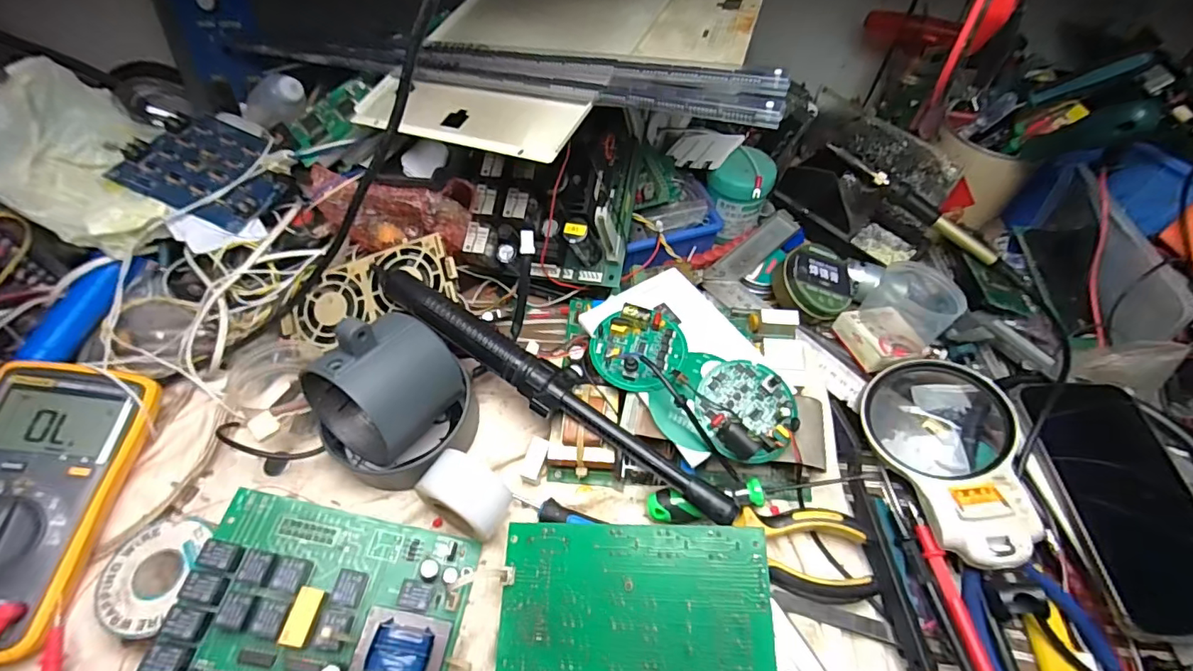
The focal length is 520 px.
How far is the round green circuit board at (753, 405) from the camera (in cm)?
36.8
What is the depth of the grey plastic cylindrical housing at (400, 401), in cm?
36.2
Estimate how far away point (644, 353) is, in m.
0.38
